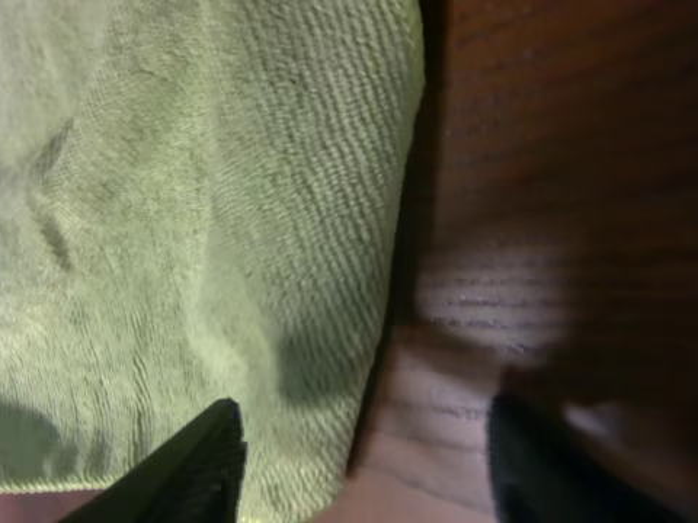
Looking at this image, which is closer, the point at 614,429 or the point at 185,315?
the point at 614,429

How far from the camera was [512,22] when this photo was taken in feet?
0.254

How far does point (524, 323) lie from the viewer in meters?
0.087

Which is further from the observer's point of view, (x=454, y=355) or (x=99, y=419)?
(x=99, y=419)

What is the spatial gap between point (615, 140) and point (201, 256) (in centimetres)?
10.2

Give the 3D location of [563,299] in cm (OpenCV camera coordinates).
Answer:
(3.7, 0.7, 8.1)

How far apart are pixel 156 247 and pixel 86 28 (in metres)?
0.079

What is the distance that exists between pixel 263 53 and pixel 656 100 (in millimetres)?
70

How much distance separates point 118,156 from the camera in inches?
5.59

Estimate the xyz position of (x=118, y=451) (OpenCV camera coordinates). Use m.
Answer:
(-0.082, 0.068, 0.169)

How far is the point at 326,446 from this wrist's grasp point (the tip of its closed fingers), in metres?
0.022

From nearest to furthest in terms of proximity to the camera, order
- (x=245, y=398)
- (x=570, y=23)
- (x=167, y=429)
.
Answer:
(x=570, y=23)
(x=245, y=398)
(x=167, y=429)

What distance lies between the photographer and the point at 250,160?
0.340 feet

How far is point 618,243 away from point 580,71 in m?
0.028

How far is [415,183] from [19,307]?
0.163 metres

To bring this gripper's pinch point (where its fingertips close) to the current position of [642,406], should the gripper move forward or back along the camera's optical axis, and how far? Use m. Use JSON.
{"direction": "back", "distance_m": 0.018}

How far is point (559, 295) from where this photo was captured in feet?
0.268

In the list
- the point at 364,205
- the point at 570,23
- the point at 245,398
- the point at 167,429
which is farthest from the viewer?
the point at 167,429

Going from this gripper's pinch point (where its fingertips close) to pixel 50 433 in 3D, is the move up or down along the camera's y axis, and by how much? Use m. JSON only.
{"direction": "down", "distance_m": 0.032}

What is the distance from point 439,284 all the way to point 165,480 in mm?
60

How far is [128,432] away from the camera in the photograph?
0.164m

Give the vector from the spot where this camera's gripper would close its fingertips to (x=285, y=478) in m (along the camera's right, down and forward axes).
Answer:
(-0.017, 0.020, 0.023)

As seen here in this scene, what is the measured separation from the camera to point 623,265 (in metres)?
0.075

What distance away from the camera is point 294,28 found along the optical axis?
0.298 feet

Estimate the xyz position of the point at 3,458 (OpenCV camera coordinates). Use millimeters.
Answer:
(-136, 77, 186)

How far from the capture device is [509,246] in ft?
0.281
